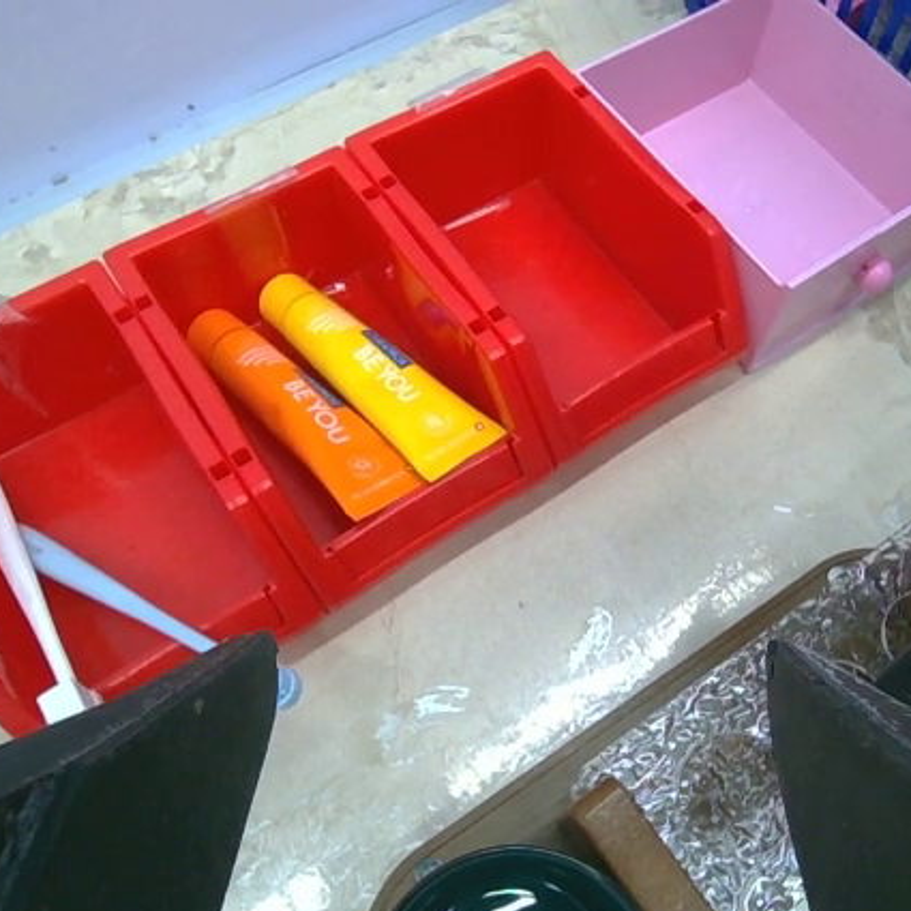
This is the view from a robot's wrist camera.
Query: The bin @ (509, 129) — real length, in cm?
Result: 18.3 cm.
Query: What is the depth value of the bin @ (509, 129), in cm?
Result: 44.1 cm.
